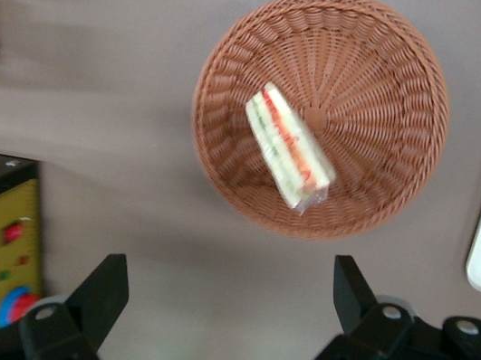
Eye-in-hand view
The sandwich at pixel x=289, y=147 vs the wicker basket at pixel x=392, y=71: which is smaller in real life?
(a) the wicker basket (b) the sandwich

b

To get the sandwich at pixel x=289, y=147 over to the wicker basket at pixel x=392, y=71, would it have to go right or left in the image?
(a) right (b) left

a

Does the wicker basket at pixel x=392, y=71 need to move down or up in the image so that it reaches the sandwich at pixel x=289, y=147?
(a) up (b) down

b

